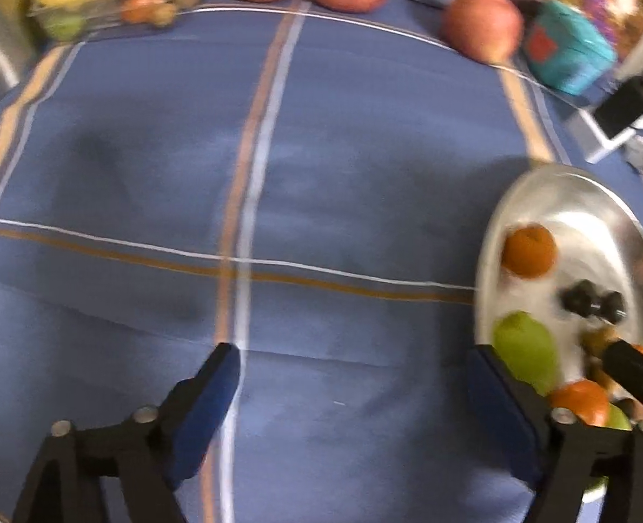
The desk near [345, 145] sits 19 cm from the camera.
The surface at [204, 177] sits 17 cm from the camera.
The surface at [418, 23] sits 25 cm from the camera.
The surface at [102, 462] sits 5 cm from the camera.
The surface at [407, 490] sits 14 cm from the camera.
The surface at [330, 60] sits 21 cm from the camera.
